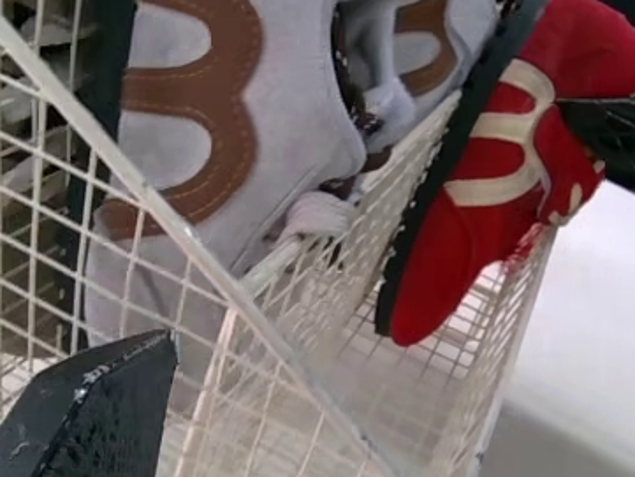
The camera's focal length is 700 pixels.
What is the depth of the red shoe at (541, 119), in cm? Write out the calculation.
True span ≈ 15.6 cm
Edges: (432, 333), (602, 3)
Apparent span = √((602 − 432)² + (333 − 3)²) = 371 px
Depth = focal length × true span / apparent span = 700 × 15.6 / 371 = 29.4 cm
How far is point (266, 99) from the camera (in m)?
0.15
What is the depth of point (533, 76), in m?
0.28
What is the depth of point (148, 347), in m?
0.09
